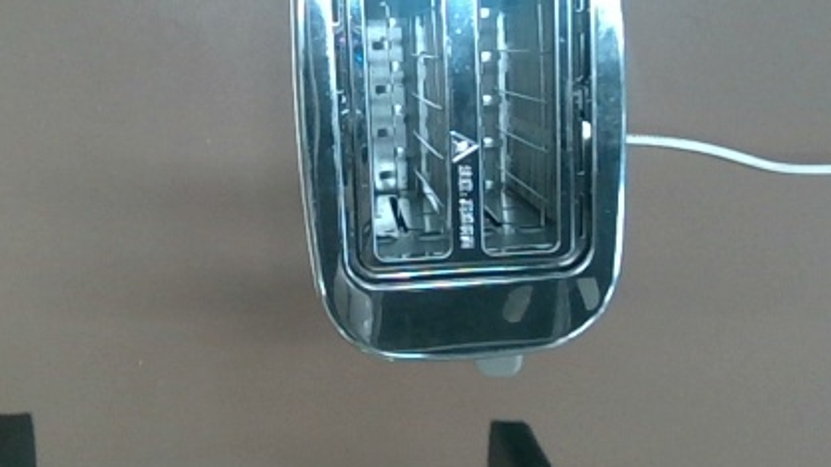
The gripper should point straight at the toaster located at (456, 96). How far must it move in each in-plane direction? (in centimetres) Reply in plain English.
Needs 7.8 cm to the right and 6.5 cm up to point at the toaster located at (456, 96).
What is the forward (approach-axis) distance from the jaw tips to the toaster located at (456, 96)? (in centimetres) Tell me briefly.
Roughly 21.1 cm ahead of the tips.
